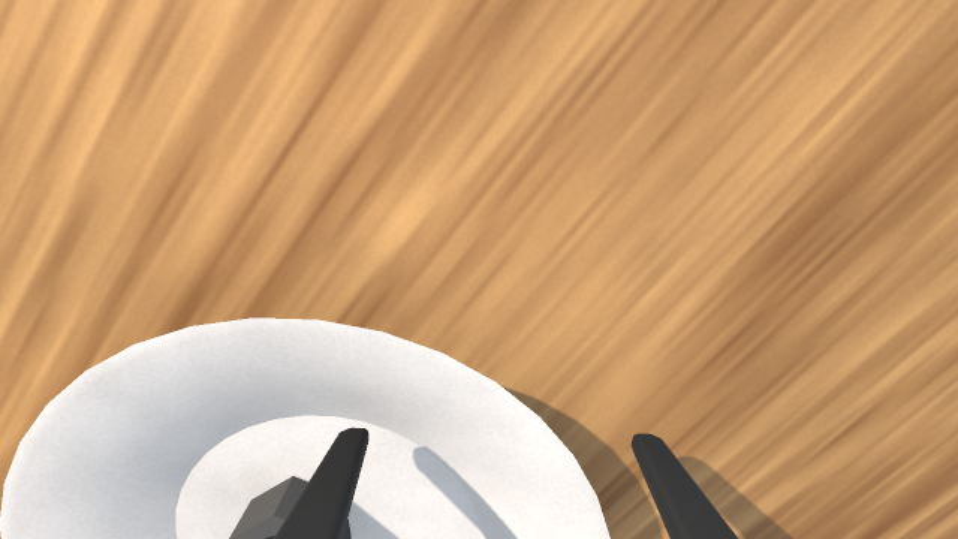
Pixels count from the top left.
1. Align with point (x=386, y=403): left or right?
Left.
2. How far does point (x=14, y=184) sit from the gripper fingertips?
126 mm.
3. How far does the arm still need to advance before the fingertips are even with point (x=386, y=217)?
18 mm.
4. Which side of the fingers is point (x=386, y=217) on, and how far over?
26 mm to the left.
